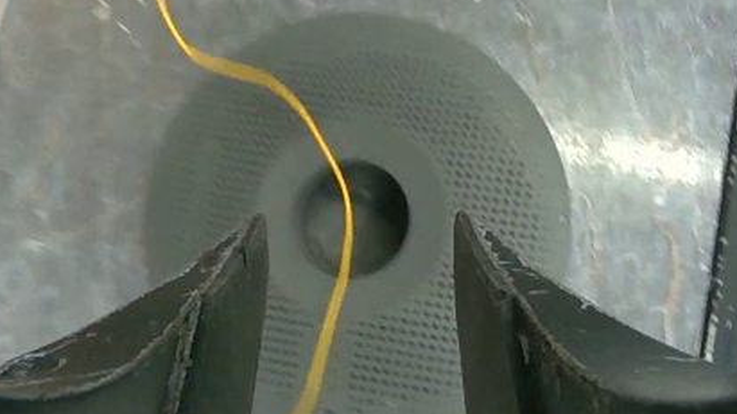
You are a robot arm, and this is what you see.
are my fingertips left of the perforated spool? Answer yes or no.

Yes

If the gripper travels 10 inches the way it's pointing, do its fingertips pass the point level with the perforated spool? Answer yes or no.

Yes

